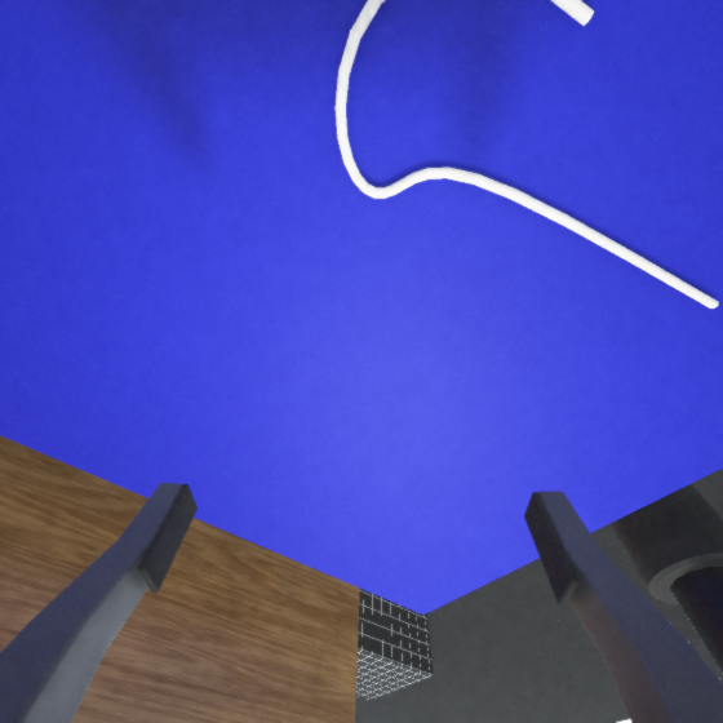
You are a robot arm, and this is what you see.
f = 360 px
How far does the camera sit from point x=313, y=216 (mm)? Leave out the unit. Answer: 184
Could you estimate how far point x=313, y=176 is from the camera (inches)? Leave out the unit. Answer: 6.9
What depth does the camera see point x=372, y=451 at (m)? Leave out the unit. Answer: 0.275
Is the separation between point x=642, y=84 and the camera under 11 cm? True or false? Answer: false
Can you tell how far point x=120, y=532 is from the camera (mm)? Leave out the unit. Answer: 408
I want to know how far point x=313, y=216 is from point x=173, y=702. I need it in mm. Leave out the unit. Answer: 458
